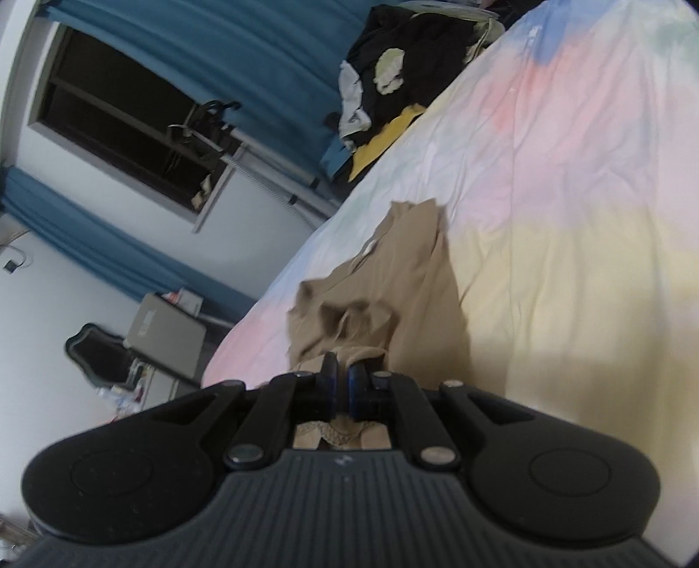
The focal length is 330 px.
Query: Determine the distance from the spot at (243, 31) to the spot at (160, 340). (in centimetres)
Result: 137.6 centimetres
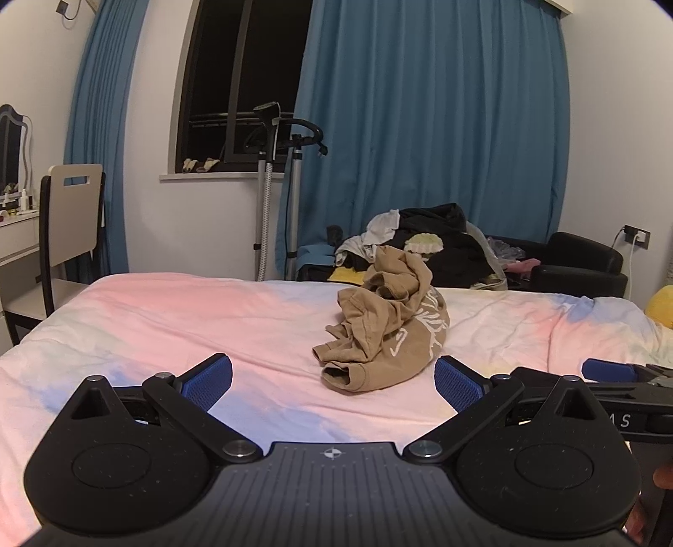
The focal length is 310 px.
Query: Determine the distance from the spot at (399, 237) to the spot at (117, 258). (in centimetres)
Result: 153.6 centimetres
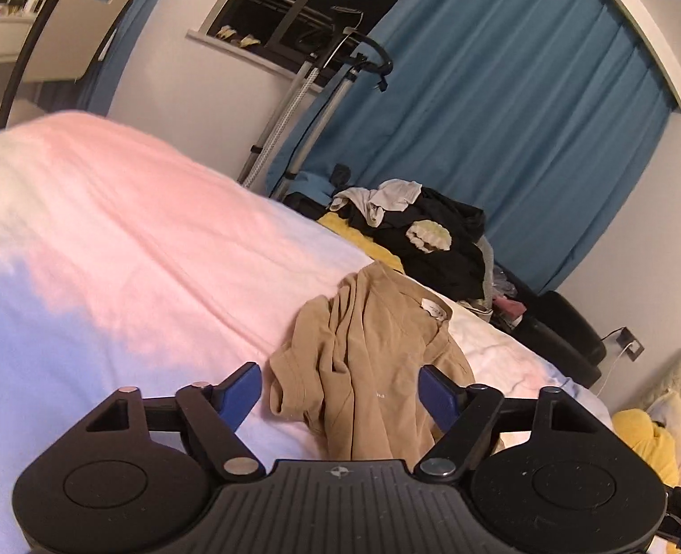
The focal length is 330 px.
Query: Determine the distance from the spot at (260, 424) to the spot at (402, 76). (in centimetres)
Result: 142.6 centimetres
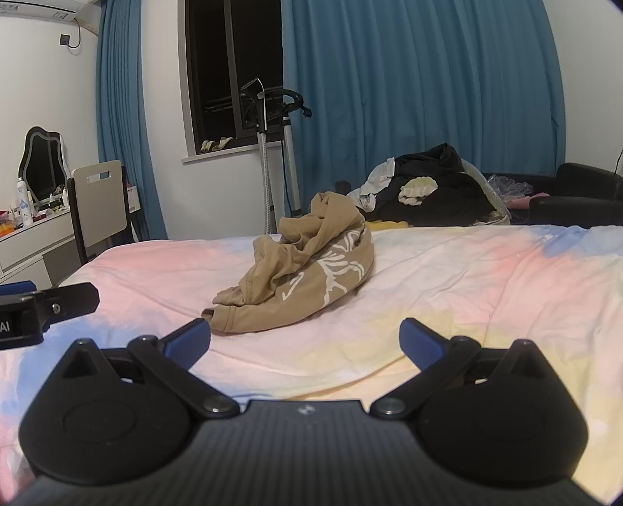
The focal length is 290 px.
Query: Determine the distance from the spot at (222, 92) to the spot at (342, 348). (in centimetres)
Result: 181.5 centimetres
